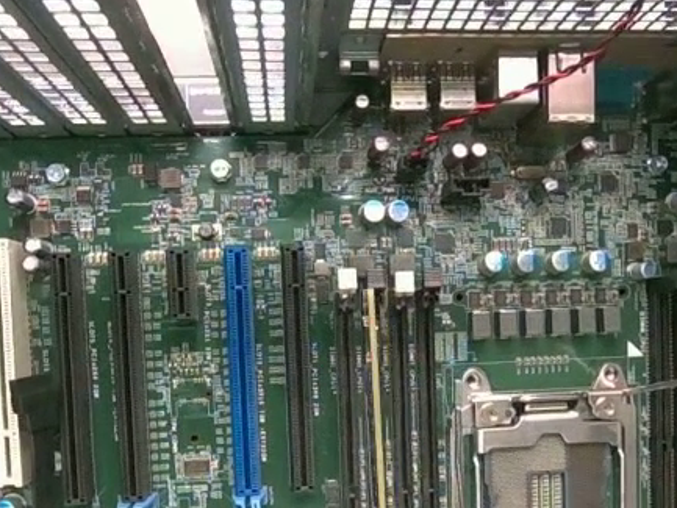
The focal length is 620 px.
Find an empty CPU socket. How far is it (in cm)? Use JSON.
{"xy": [543, 490], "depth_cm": 24.4}
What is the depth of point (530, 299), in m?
0.242
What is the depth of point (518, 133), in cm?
23.8
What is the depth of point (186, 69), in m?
0.172
